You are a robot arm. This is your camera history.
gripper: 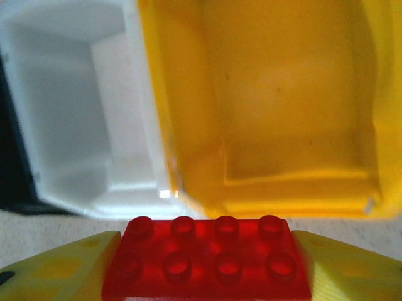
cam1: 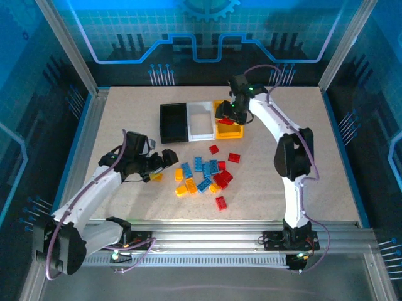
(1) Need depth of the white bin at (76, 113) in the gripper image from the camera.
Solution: around 21.9 cm
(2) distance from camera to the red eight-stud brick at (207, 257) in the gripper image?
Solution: around 8.2 cm
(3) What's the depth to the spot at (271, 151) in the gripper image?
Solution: around 19.2 cm
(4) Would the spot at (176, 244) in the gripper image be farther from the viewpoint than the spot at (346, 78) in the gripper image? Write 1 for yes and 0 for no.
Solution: 0
